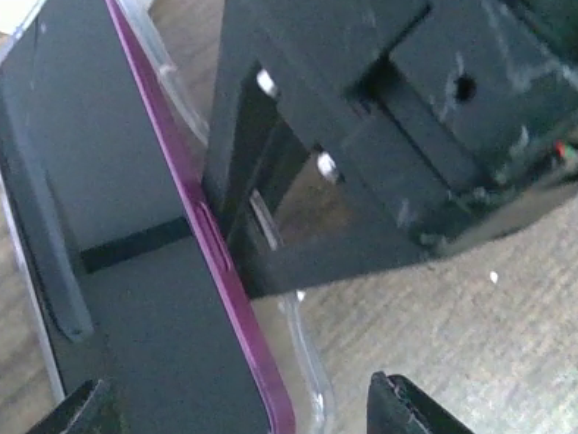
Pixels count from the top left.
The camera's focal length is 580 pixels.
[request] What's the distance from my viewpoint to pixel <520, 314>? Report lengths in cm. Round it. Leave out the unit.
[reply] 18
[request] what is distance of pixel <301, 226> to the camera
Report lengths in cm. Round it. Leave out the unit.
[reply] 18
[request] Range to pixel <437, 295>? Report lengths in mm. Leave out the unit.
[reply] 177
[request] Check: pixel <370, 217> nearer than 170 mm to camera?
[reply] Yes
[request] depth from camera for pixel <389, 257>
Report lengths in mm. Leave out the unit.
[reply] 96
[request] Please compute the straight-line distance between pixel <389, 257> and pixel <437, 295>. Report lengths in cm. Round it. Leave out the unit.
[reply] 9
